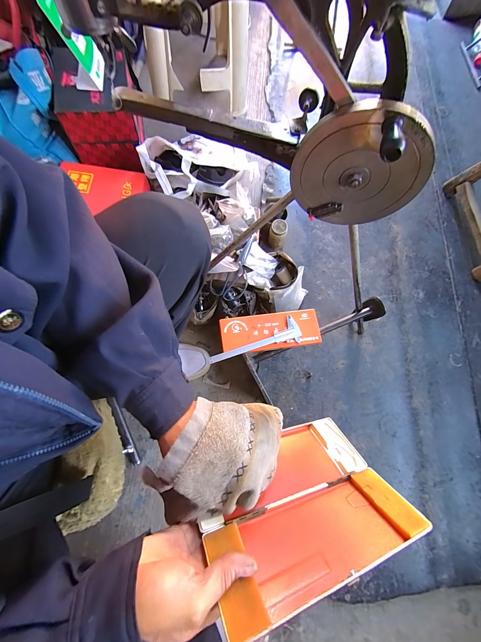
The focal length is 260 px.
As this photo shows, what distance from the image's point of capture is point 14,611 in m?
0.195

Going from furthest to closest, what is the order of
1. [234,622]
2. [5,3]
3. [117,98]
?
1. [5,3]
2. [117,98]
3. [234,622]

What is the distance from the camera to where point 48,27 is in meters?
0.829

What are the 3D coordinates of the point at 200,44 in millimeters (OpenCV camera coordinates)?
(-160, -1097, 1024)

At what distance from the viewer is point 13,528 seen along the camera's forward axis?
27.1cm

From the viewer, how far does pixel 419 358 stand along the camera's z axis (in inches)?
29.20

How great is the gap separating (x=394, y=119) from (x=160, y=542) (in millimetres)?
490

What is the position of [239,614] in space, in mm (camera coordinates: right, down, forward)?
(-1, 246, 215)

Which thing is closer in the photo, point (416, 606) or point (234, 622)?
point (234, 622)

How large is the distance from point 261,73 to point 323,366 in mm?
1147

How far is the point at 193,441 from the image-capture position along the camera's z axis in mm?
270

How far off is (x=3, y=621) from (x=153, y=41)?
1.191 metres

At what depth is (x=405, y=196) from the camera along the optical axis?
350 millimetres

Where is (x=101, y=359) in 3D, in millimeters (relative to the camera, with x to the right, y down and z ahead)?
(-136, 37, 252)

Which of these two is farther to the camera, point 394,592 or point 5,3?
point 5,3

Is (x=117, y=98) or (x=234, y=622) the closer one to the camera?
(x=234, y=622)

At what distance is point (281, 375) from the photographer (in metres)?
0.711

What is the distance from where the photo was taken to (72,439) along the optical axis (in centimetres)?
27.9

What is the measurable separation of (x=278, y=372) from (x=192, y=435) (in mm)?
469

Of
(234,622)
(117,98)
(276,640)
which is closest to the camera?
(234,622)

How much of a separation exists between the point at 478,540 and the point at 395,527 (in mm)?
613

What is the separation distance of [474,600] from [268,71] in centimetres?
178.5

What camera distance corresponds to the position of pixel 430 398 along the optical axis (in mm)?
717
